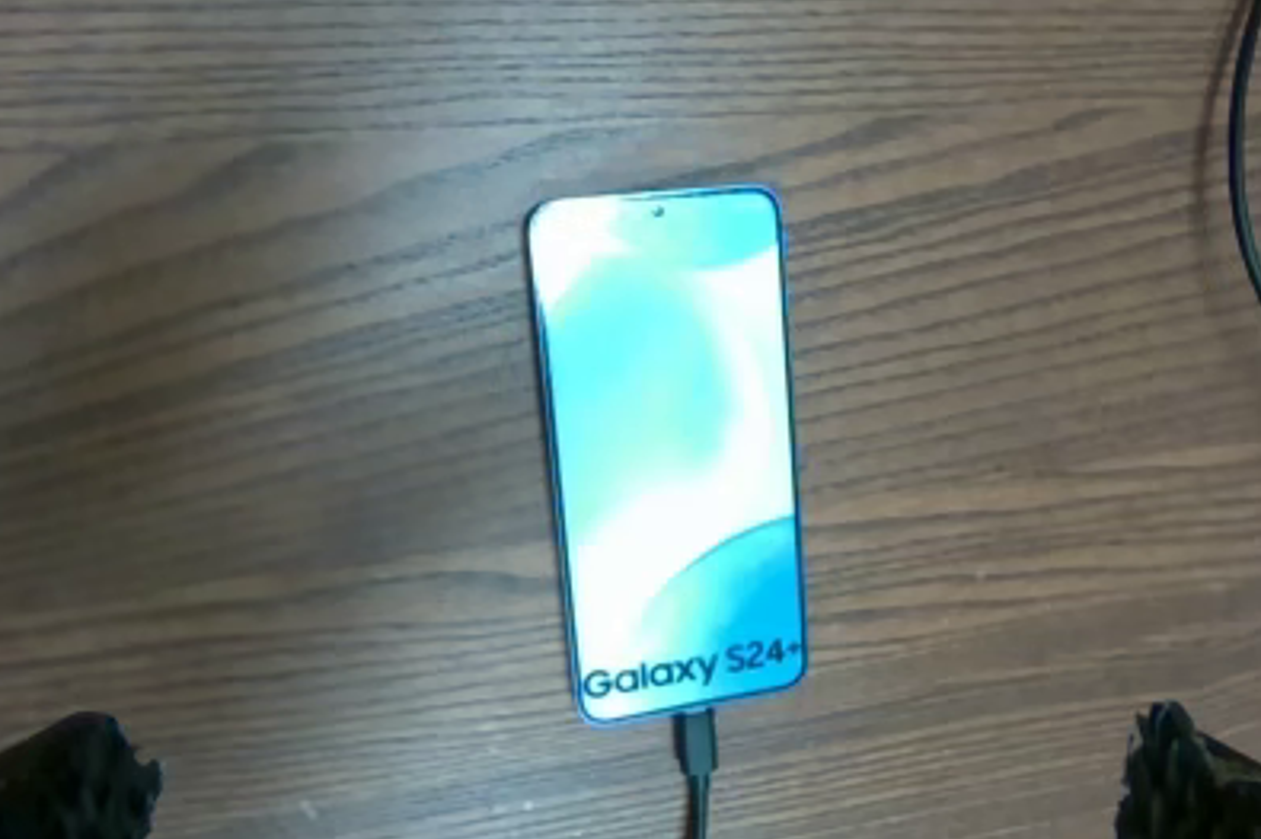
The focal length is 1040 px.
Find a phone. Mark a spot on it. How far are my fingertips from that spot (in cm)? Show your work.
Where the fingertips would meet: pixel (634, 773), depth ≈ 9.5 cm
Phone: pixel (652, 263), depth ≈ 30.0 cm
Forward = object depth − fingertip depth = 30.0 − 9.5 = 20.5 cm
Right of the fingertips ≈ 0.3 cm
Down from the fingertips ≈ -7.5 cm
Straight-line distance = √(forward² + right² + down²) = √(20.5² + 0.3² + (-7.5)²) = 21.8 cm
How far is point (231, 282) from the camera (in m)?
0.280
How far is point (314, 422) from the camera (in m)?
0.291
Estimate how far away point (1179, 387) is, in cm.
36.4
